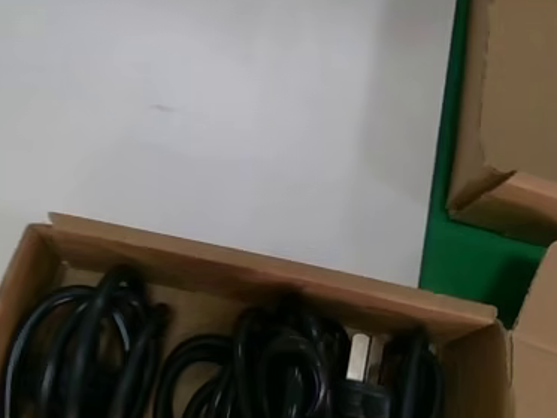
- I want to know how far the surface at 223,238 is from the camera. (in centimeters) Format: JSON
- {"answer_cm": 27.9}
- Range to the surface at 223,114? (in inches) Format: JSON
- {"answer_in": 11.8}
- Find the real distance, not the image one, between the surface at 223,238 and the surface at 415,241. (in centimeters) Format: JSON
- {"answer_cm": 9.5}
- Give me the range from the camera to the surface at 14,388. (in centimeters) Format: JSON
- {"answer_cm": 21.9}
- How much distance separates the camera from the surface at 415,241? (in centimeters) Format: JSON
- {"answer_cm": 29.4}
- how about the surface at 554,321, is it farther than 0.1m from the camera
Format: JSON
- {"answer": true}
